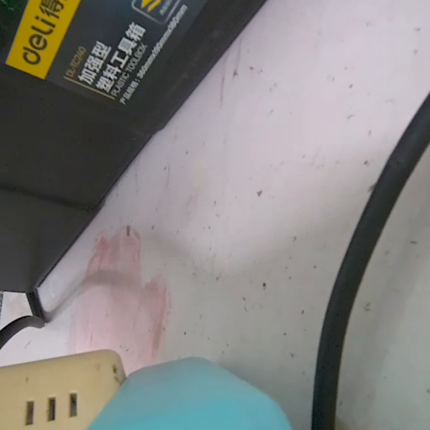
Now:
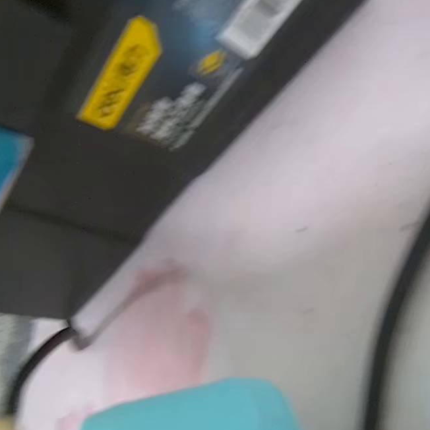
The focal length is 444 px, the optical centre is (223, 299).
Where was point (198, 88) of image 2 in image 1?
[138, 29]
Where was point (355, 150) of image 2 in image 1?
[315, 100]
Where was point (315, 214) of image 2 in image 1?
[273, 175]
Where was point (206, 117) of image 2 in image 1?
[153, 63]
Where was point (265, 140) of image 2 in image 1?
[221, 90]
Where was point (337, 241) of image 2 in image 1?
[296, 205]
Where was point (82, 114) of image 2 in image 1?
[6, 61]
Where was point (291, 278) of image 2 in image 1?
[247, 248]
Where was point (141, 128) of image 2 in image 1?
[79, 77]
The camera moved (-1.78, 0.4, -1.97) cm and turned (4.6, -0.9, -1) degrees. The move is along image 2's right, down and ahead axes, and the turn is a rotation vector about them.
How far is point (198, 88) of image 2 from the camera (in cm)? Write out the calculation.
Same point in image 1: (138, 29)
Lens distortion: small, but non-square pixels can throw off triangulation
Estimated depth: about 21.0 cm
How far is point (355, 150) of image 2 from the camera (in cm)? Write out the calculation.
Same point in image 1: (315, 100)
Lens distortion: small, but non-square pixels can throw off triangulation
Estimated depth: about 18.5 cm
